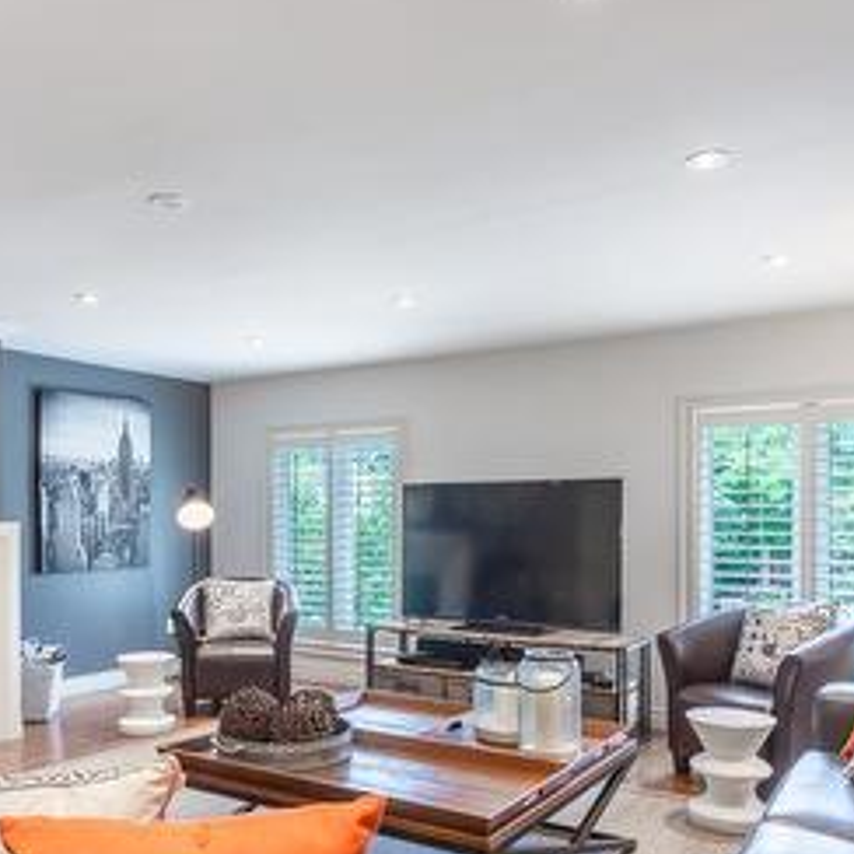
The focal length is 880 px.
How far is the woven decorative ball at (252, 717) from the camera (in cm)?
287.9
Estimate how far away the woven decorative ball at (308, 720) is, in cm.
286.1
